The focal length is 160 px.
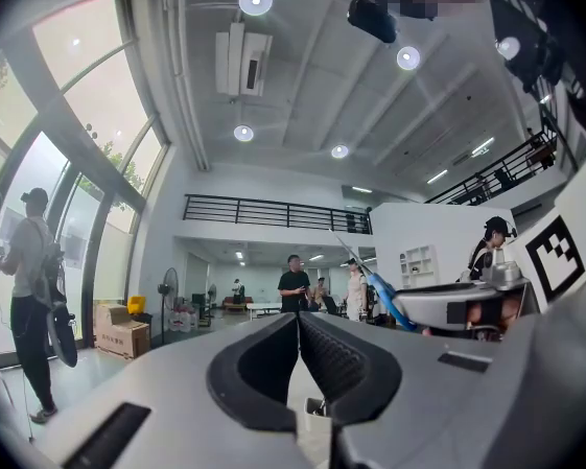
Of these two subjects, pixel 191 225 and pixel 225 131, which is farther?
pixel 225 131

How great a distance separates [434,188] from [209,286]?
38.082 feet

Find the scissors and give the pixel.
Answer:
(379, 288)

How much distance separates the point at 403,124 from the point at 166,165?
23.049ft

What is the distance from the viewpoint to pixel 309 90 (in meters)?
3.335

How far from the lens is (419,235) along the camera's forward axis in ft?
11.081

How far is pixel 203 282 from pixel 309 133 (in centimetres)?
676.0

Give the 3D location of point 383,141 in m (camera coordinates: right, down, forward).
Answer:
(3.293, -3.381, 4.764)

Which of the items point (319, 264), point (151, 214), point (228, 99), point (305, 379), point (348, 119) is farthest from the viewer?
point (319, 264)

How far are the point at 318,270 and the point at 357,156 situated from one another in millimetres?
4982

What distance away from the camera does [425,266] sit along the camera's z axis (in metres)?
3.084

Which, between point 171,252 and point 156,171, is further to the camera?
point 171,252

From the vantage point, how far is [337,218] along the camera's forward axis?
5.078 m

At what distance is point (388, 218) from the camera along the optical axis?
4422 millimetres

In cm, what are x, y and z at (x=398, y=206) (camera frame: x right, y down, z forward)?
(308.8, -82.6, 408.1)

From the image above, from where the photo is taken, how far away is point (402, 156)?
518.6cm

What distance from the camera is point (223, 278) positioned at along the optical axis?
19.934 feet

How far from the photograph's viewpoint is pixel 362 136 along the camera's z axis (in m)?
4.523
